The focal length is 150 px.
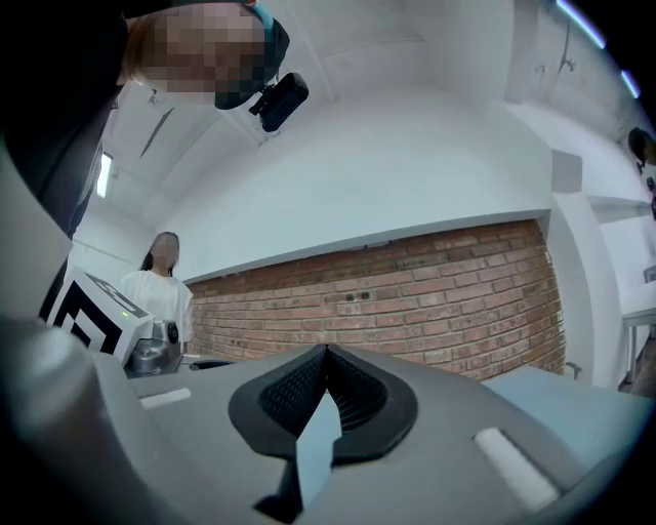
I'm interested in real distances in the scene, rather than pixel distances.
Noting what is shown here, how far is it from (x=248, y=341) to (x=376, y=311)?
75.1 cm

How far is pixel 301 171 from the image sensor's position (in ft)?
2.858

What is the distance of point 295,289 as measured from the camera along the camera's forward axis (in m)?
0.794

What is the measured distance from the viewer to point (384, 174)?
2.167ft

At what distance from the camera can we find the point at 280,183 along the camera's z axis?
0.911 metres

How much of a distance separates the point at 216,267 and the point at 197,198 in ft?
4.494

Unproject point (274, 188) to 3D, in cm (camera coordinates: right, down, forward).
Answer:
(-35.6, -49.1, 91.9)

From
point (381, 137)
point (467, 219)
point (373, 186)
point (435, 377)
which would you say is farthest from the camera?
point (381, 137)

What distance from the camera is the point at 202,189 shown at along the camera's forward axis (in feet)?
5.049

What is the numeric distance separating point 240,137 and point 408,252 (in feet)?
7.520

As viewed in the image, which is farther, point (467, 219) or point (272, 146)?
point (272, 146)

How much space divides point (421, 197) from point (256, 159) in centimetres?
137.0

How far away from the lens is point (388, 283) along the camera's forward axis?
0.646 metres

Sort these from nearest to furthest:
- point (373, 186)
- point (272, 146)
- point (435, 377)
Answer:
point (435, 377) < point (373, 186) < point (272, 146)

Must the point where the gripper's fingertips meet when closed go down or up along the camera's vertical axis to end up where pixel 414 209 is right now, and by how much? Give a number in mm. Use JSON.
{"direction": "up", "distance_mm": 273}

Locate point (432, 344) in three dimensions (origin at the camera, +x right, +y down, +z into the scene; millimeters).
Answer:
(413, 322, 514)

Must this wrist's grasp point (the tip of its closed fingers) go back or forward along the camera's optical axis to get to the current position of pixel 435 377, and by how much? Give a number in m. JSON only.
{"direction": "back", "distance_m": 0.052}

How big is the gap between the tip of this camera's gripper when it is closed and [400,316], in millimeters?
594

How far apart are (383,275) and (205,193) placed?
2.035 metres

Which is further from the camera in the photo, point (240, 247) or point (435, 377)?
point (240, 247)

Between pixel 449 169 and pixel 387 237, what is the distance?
1.513ft

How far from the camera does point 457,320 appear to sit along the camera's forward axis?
0.501 m

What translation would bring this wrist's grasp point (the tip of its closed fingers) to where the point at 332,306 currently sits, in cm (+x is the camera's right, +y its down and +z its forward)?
(2.4, 14.4, 59.7)

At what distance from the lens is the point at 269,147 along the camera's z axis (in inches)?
46.13

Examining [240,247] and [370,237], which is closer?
[370,237]

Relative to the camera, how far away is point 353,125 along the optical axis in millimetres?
869

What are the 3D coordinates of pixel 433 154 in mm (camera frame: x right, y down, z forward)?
(527, -555, 601)
